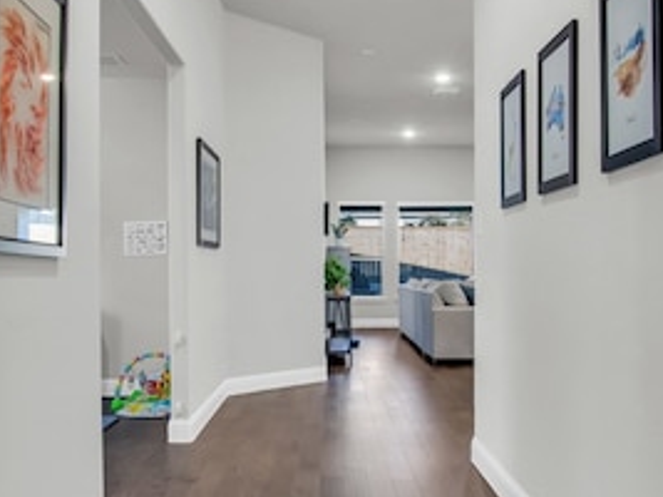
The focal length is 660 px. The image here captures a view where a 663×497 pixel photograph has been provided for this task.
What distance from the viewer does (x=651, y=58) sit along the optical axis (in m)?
1.58

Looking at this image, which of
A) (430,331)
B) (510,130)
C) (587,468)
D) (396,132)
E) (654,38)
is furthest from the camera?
(396,132)

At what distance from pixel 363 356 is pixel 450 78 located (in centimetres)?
323

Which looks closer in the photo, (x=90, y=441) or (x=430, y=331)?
(x=90, y=441)

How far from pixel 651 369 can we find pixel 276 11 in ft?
14.2

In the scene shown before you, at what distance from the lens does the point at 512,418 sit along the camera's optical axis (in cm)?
269

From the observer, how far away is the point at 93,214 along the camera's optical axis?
231cm

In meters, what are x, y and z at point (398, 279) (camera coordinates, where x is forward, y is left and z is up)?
(11.07, -1.13, -0.53)

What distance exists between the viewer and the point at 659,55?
1.54m

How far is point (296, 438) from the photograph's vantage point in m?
3.86

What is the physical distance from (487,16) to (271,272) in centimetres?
287

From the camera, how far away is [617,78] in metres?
1.77

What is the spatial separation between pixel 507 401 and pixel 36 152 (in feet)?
6.70

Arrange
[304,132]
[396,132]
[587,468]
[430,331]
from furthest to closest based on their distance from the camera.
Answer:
1. [396,132]
2. [430,331]
3. [304,132]
4. [587,468]

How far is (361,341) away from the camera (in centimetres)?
914

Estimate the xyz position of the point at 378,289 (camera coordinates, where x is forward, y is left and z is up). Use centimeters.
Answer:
(1111, -80, -70)

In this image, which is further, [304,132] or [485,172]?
[304,132]

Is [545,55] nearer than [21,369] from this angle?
No

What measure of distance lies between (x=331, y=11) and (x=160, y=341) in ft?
9.49

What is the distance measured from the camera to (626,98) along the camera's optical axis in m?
1.71

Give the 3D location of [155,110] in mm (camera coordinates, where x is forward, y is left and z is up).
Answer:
(5217, 1386, 1080)

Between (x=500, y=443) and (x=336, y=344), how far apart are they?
4045 mm

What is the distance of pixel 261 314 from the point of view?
210 inches
